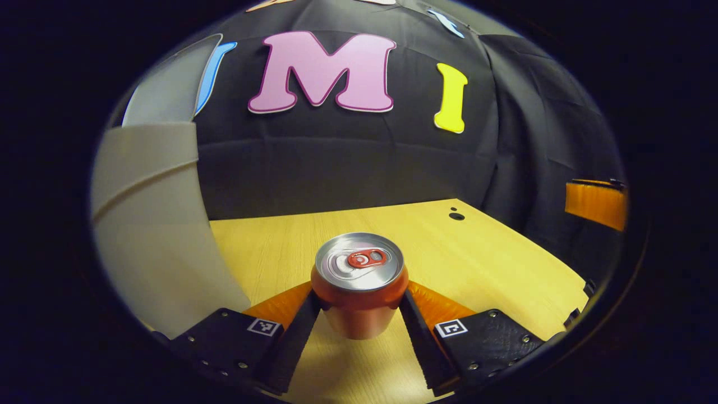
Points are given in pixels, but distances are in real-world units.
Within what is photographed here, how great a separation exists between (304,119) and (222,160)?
25.1 centimetres

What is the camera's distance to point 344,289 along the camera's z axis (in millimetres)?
92

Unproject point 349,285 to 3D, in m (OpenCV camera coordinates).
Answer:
(-0.006, 0.050, 0.093)

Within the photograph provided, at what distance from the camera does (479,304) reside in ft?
0.722

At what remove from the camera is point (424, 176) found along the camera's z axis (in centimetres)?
55.8

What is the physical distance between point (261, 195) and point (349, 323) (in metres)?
0.462

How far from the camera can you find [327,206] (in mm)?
532

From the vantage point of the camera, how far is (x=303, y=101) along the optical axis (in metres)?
0.342

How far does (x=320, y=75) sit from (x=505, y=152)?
79.6 cm

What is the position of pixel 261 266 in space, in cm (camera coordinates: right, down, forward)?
(-20.2, 13.7, 31.5)

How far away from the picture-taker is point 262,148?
1.252 ft

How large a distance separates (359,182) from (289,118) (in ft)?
0.920

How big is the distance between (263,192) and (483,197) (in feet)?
2.963

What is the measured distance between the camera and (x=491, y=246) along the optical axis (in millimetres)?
384

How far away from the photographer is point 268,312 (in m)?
0.082

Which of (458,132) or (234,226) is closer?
(234,226)

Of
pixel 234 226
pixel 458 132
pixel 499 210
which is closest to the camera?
pixel 234 226

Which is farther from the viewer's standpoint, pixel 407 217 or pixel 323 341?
pixel 407 217

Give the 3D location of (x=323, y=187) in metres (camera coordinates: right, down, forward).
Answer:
(-0.100, -0.066, 0.492)

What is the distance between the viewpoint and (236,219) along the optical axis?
0.473m

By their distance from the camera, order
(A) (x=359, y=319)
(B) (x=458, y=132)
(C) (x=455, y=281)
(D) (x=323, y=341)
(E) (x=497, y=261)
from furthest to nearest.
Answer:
(B) (x=458, y=132) > (E) (x=497, y=261) > (C) (x=455, y=281) > (D) (x=323, y=341) > (A) (x=359, y=319)

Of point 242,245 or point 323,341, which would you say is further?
point 242,245

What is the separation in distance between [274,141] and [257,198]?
0.193 metres
